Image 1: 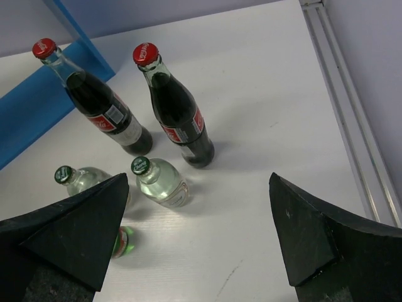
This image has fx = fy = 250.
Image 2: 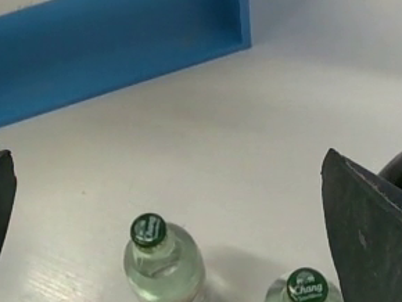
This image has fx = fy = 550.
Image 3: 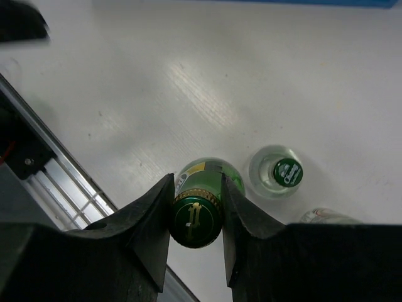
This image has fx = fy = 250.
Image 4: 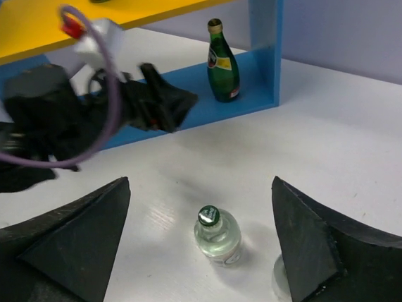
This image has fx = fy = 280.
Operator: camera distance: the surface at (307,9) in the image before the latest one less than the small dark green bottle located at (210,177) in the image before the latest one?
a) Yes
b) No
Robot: b
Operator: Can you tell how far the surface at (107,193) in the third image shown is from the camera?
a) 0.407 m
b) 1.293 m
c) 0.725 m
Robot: a
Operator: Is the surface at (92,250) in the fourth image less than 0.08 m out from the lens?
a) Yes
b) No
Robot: b
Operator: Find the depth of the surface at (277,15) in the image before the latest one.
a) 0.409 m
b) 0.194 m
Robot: a
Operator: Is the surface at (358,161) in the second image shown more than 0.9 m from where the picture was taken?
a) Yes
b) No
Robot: b
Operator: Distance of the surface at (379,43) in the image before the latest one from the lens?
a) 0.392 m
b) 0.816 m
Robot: a
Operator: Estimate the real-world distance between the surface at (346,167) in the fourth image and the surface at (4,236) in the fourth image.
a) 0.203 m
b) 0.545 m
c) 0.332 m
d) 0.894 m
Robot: b
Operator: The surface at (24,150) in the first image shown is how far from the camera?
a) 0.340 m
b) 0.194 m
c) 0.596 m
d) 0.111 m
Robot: c
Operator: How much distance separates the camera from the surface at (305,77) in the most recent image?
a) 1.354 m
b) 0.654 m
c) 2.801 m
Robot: b
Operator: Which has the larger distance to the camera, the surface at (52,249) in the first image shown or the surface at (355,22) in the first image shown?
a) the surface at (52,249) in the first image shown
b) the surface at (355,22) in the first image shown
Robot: b
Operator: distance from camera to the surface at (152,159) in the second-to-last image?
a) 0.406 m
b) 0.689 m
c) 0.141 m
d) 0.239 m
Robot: a
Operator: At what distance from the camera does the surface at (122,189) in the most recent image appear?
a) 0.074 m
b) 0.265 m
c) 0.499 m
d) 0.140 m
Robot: d
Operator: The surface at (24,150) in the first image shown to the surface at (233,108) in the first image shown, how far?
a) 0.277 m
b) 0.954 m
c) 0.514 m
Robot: c
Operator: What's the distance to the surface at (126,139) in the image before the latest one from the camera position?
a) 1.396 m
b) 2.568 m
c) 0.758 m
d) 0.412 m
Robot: d
